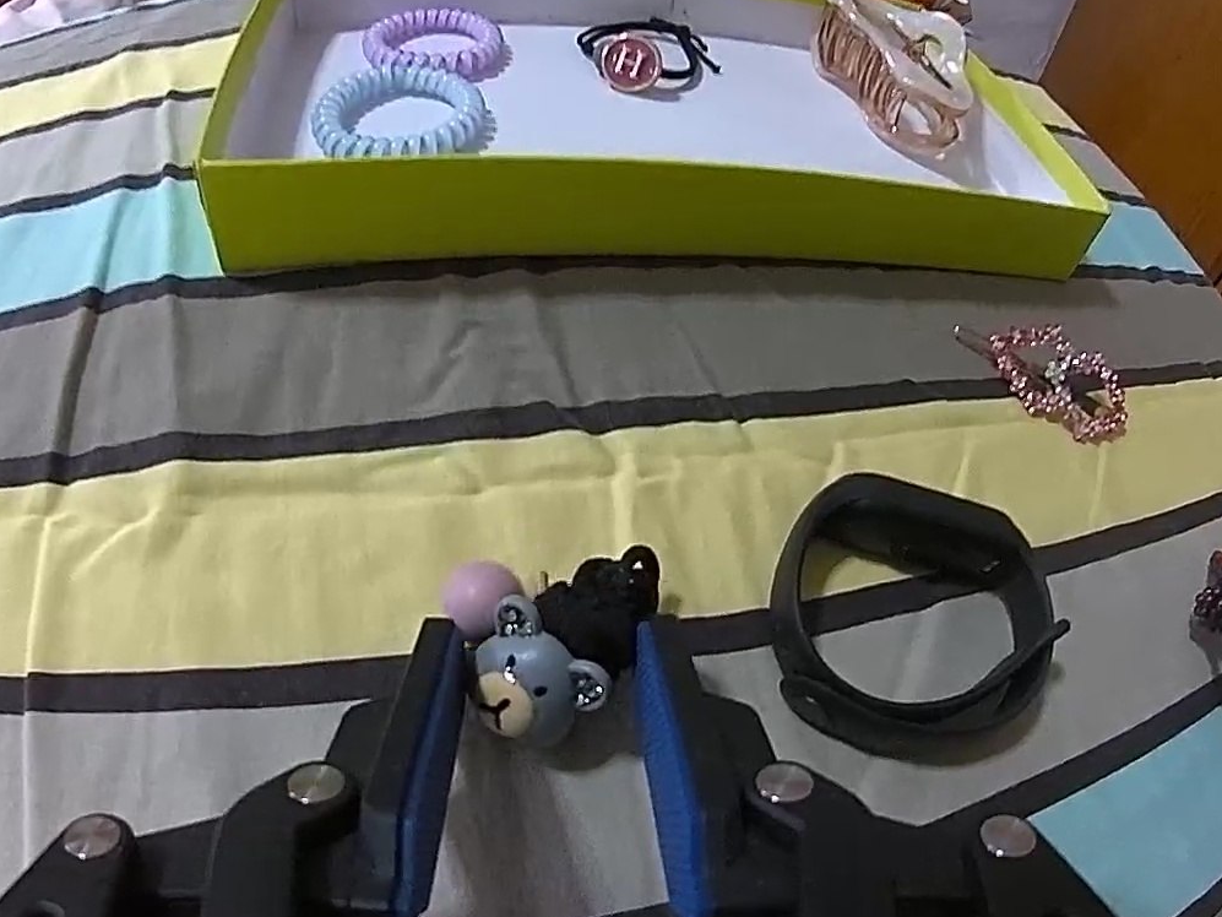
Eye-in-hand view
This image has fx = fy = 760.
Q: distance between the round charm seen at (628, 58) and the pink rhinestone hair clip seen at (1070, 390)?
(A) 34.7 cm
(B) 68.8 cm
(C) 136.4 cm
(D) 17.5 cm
D
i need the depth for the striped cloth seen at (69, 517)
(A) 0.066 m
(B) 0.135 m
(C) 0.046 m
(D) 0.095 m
B
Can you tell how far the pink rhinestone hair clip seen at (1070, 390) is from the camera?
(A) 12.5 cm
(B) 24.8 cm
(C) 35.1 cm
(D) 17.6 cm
D
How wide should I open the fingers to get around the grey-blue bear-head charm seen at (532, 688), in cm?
1.9 cm
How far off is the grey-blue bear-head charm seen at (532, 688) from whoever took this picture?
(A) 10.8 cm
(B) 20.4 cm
A
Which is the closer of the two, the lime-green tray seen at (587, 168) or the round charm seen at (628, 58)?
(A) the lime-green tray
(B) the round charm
A
